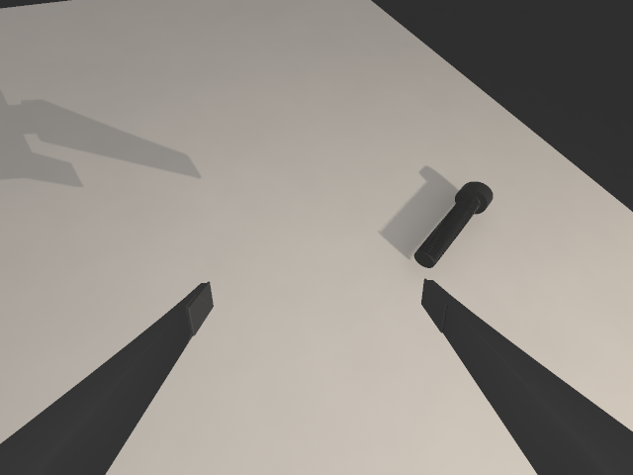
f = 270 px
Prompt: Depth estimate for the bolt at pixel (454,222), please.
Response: About 0.247 m

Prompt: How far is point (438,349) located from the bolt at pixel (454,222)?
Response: About 0.113 m

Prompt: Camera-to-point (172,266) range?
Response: About 0.229 m

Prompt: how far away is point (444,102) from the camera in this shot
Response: About 0.373 m

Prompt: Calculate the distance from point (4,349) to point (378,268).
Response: About 0.289 m

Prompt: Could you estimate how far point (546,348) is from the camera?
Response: About 0.223 m

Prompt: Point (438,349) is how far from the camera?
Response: About 0.215 m

